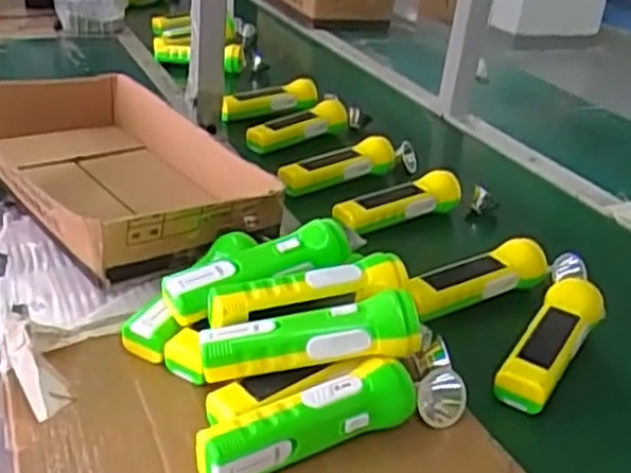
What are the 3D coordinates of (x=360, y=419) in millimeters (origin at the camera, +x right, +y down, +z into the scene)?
(30, 125, 525)

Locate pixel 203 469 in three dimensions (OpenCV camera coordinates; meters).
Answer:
(-0.073, 0.151, 0.492)

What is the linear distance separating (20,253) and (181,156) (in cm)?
24.3

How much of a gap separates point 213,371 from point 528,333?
253 mm

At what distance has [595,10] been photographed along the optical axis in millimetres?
2215

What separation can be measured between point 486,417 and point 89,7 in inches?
33.99

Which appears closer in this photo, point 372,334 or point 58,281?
point 372,334

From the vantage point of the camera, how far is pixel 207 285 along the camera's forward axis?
23.04 inches

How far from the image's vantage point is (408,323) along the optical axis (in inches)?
21.02

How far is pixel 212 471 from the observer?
1.576 ft

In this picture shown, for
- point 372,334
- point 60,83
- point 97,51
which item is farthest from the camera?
point 97,51

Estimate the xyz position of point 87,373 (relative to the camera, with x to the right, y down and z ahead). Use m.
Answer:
(-0.179, 0.108, 0.593)

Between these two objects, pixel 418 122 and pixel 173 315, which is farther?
pixel 418 122

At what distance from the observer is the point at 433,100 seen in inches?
41.42

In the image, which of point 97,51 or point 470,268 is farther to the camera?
point 97,51

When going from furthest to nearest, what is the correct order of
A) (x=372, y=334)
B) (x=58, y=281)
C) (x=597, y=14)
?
1. (x=597, y=14)
2. (x=58, y=281)
3. (x=372, y=334)

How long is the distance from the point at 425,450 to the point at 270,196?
0.907 feet

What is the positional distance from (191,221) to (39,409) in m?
0.21

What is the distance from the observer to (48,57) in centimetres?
113.8

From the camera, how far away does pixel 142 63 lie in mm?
1109

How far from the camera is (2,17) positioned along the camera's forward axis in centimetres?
113.4

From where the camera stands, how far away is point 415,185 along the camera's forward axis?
805 millimetres

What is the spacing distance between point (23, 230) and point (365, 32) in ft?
2.29
